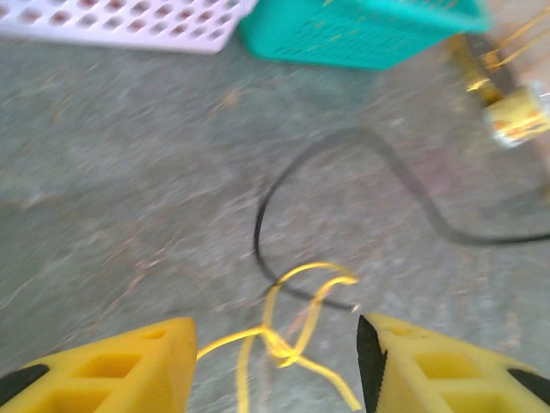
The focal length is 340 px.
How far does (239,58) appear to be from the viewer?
29.5cm

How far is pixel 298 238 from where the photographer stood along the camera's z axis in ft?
0.832

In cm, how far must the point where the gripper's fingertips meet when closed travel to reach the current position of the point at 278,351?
13.2

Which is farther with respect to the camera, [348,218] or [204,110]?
[348,218]

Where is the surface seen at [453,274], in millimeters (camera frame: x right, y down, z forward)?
(178, 65, 327)

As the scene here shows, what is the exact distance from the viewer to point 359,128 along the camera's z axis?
341mm

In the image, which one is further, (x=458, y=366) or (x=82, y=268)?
(x=82, y=268)

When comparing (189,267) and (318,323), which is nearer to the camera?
(189,267)

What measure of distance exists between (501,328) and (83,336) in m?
0.366

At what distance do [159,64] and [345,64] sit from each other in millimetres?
196

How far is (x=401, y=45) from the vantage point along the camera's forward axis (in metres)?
0.331

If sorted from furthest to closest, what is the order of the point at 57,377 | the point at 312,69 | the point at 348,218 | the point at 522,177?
the point at 522,177 → the point at 312,69 → the point at 348,218 → the point at 57,377

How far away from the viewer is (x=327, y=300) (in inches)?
9.67

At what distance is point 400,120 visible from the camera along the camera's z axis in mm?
385

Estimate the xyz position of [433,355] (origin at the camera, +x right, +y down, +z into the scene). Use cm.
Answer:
(3.4, 3.1, 7.0)

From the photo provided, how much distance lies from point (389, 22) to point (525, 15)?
517 mm

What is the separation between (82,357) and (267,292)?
0.162m

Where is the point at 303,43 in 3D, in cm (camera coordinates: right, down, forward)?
(2.8, -14.0, 28.7)

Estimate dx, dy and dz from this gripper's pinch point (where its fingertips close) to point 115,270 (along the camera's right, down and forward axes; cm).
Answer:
(-8.7, 0.0, 9.2)

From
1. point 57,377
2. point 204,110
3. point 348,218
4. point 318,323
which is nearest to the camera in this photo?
point 57,377

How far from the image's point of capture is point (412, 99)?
1.365ft

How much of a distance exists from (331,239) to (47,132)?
0.672ft

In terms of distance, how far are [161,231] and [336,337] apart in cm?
14.0

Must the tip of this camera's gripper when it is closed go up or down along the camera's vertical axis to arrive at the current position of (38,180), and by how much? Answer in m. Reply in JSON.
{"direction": "up", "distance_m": 0.050}

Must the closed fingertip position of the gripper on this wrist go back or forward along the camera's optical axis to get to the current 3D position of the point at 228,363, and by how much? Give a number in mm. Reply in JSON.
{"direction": "forward", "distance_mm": 103}

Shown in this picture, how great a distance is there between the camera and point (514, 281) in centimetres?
37.5

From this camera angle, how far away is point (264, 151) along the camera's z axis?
269 millimetres
